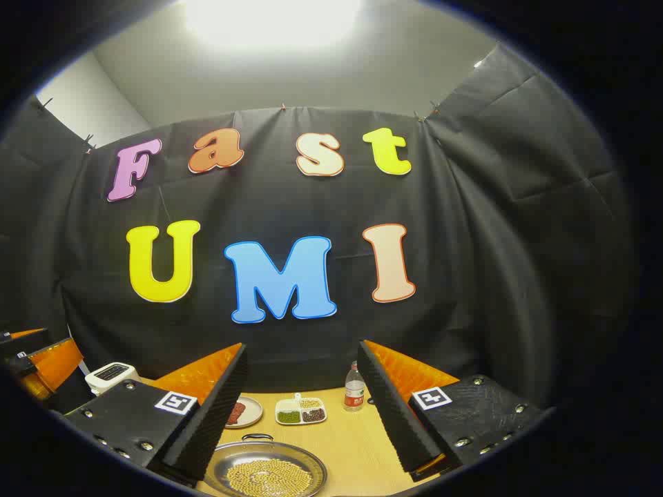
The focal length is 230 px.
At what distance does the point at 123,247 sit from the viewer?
0.540 meters

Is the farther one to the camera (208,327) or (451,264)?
(451,264)

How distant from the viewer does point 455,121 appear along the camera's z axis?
2.320ft

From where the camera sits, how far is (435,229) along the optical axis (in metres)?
0.777

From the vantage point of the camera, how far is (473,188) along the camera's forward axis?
72.7 centimetres

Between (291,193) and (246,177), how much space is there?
164mm

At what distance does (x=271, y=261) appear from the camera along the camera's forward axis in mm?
647

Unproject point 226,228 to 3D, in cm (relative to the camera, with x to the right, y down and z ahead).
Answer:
(-32.5, -7.2, 63.2)

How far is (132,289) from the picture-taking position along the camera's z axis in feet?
1.737

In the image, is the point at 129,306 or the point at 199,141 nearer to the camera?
the point at 129,306

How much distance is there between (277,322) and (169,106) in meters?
2.086

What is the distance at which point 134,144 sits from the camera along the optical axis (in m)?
0.579

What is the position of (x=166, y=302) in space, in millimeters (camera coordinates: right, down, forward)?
(-532, 203, 560)

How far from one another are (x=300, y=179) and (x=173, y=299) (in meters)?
0.624

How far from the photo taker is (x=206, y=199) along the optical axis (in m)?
0.628

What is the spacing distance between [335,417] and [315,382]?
0.184 m

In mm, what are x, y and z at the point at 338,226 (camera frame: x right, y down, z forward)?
(22, -81, 703)

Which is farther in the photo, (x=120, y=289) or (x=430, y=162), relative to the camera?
(x=430, y=162)

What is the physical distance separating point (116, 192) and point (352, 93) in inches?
67.76

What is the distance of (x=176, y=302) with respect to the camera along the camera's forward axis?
1.864ft

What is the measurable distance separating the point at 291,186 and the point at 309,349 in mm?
603
